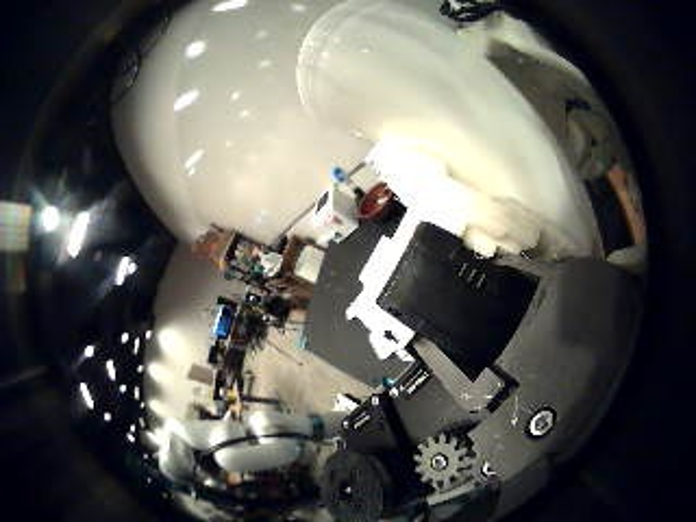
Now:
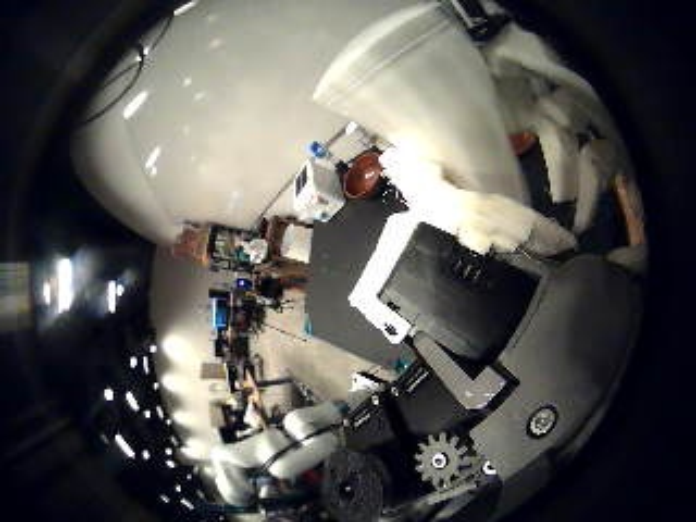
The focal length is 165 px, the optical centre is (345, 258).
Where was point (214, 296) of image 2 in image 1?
[221, 303]
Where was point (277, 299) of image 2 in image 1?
[282, 318]
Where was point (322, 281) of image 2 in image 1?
[326, 296]
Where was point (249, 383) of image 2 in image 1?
[233, 393]
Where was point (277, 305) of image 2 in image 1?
[280, 325]
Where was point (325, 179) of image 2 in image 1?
[343, 202]
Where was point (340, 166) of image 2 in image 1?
[358, 193]
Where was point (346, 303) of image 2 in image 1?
[345, 318]
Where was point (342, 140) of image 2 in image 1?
[362, 172]
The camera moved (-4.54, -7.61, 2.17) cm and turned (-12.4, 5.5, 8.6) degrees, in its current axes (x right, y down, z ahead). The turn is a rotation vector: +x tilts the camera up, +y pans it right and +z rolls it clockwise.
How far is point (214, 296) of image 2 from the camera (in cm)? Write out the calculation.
In image 1: (221, 303)
Lens distortion: too large to triangulate
Estimated depth ≈ 417.1 cm
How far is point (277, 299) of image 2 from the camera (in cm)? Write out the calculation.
In image 1: (282, 318)
Lens distortion: small
Without the rotation = (282, 318) rotated by (12.4, -5.5, -8.6) degrees = (275, 291)
Parallax in y = 291 − 299 = -8 px, too small to triangulate
Estimated depth ≈ 297.2 cm
